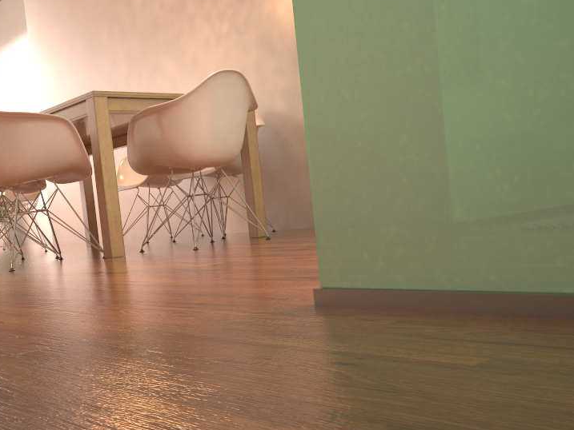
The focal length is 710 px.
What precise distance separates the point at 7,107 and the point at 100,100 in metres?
7.30

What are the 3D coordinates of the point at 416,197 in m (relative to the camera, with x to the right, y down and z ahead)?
(0.18, -0.03, 1.02)

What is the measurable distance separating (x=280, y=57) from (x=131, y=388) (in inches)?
172

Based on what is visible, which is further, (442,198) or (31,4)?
(31,4)

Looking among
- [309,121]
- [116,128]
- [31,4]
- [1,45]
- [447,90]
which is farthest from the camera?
[1,45]

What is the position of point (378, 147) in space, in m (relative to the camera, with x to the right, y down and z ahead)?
(0.13, -0.10, 1.06)

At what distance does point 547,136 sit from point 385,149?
0.24m

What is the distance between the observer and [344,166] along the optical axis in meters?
1.11

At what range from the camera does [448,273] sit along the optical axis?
38.9 inches

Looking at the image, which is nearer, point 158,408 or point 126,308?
point 158,408

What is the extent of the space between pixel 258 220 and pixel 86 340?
273 centimetres

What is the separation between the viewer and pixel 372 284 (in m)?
1.09

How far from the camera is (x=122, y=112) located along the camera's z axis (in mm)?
3501

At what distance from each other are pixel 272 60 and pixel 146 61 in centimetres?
158

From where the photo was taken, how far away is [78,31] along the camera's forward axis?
6865mm

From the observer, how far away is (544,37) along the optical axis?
867 mm

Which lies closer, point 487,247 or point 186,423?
point 186,423

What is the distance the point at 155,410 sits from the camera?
61cm

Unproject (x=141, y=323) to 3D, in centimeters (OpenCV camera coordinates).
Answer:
(-24, 18, 115)

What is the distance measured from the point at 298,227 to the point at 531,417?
4.40 meters

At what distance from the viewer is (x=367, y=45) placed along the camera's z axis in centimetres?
106

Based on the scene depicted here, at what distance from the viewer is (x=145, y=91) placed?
6123 millimetres

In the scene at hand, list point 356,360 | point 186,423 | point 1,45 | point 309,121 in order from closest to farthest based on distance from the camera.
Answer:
point 186,423 < point 356,360 < point 309,121 < point 1,45
